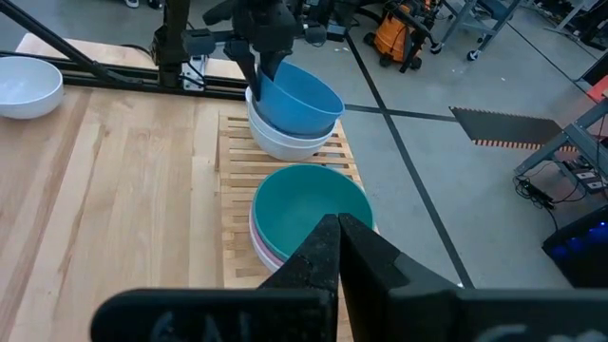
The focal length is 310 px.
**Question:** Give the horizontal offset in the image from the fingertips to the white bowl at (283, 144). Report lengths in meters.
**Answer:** It comes to 0.043 m to the left.

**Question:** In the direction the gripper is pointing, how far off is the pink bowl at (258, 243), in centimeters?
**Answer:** Approx. 21.4 cm.

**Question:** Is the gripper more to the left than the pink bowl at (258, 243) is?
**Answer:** nope

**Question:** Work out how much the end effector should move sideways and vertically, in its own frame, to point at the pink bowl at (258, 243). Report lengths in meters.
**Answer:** The gripper should go 0.064 m to the left and 0.147 m down.

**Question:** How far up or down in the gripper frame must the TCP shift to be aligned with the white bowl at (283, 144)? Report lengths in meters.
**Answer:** The gripper should go 0.069 m down.

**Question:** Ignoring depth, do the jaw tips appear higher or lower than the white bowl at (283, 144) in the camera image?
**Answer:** The jaw tips are lower in the camera image.

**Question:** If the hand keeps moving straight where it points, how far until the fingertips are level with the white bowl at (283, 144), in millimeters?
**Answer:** Roughly 365 mm ahead of the tips.

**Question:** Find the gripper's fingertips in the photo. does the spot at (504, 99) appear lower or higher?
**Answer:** The spot at (504, 99) is higher in the photo.

